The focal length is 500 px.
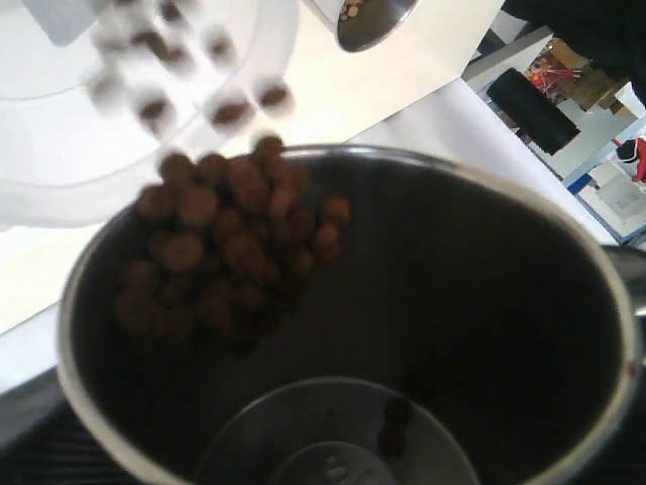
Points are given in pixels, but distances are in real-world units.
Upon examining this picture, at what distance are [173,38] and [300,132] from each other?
0.445 meters

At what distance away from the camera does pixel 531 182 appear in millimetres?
741

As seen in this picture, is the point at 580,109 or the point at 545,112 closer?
the point at 545,112

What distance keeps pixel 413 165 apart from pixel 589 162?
13.434 feet

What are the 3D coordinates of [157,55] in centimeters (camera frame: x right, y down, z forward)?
(-4.6, -4.7, 14.0)

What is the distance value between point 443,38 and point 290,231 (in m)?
0.603

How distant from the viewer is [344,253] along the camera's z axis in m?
0.130

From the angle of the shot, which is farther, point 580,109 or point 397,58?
point 580,109

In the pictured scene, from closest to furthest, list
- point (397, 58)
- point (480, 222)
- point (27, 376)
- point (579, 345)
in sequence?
point (579, 345) → point (480, 222) → point (27, 376) → point (397, 58)

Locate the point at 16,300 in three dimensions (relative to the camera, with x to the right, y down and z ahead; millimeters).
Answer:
(-280, 71, 460)

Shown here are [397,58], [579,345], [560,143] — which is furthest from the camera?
[560,143]

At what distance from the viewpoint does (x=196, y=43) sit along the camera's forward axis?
13.6 centimetres

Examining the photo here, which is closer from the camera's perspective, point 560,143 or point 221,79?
point 221,79

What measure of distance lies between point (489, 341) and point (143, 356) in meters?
0.075

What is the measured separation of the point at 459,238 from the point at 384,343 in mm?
36

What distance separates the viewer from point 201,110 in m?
0.137

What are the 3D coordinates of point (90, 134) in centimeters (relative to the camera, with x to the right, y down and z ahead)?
(-6.1, -2.3, 13.2)

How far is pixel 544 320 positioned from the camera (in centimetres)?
9.9

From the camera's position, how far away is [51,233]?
399mm

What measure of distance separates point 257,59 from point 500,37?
3.564 feet

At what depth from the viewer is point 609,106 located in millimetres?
3564

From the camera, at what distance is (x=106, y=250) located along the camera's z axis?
0.097 metres

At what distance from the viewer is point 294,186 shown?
118 mm
